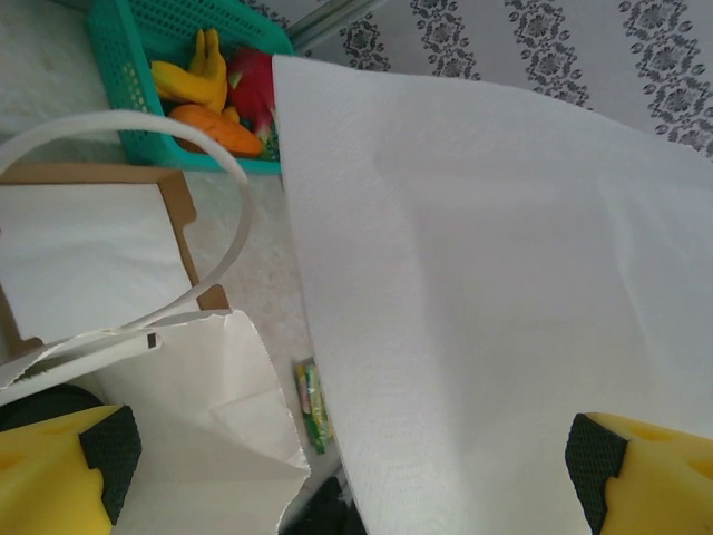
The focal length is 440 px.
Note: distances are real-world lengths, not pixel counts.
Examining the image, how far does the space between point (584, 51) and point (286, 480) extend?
698 mm

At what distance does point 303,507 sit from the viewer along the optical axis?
61.9 centimetres

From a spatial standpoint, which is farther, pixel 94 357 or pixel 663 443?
pixel 94 357

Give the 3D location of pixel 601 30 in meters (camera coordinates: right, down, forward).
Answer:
(0.362, -0.345, 0.622)

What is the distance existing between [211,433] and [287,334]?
1.428 feet

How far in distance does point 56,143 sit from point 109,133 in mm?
70

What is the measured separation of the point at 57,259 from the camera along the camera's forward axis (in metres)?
0.427

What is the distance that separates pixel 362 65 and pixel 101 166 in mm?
515

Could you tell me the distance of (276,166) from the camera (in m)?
0.623

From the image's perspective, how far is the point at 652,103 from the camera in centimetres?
61.0

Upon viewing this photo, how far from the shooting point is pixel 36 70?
45.8 centimetres

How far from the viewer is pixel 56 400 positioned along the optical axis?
0.281 m

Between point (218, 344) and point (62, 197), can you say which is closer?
point (218, 344)

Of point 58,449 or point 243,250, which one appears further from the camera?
point 243,250

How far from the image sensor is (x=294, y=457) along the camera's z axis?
25.1 centimetres

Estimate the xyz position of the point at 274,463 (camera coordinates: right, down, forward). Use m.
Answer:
(-0.043, 0.112, 0.254)

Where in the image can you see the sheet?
[479, 301]

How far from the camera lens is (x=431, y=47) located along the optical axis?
28.67 inches
